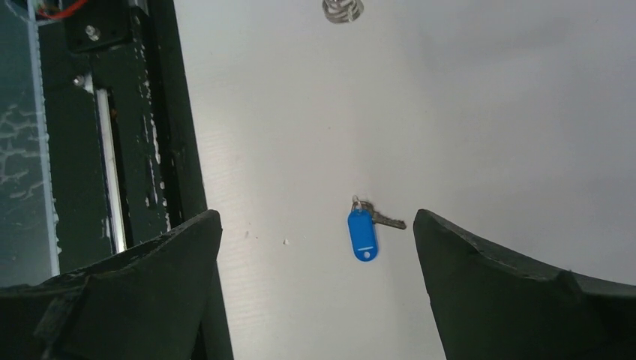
6 inches — is the spot at pixel (x=262, y=329) closer than that to the camera? nope
Depth of the spot at pixel (x=76, y=265) from the viewer (inches)? Answer in a sentence. Relative to the camera, the spot at pixel (x=76, y=265) sits at a depth of 12.5 inches.
Taking depth into account, what's the distance between the spot at pixel (x=620, y=247) and the spot at pixel (x=529, y=106) (inches)? Answer in a sentence. The actual distance between the spot at pixel (x=620, y=247) and the spot at pixel (x=529, y=106) is close to 5.8 inches.
What depth does the camera see the spot at pixel (x=89, y=217) at (inches)? Answer in a sentence. From the lens, the spot at pixel (x=89, y=217) is about 12.7 inches away.
